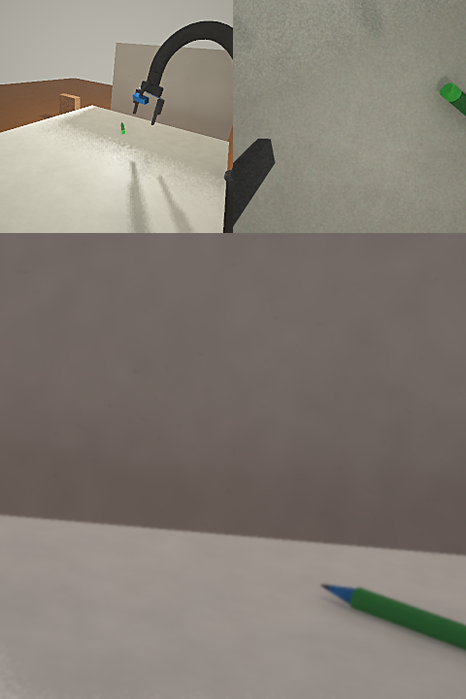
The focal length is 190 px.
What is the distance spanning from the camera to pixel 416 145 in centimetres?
23.2

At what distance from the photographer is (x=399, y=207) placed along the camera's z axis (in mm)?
260

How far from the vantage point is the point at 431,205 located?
264mm

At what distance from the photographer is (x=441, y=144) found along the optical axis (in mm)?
235

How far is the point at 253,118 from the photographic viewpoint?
0.203m

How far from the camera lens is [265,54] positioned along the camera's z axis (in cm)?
18.4

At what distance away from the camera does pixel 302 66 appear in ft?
0.628
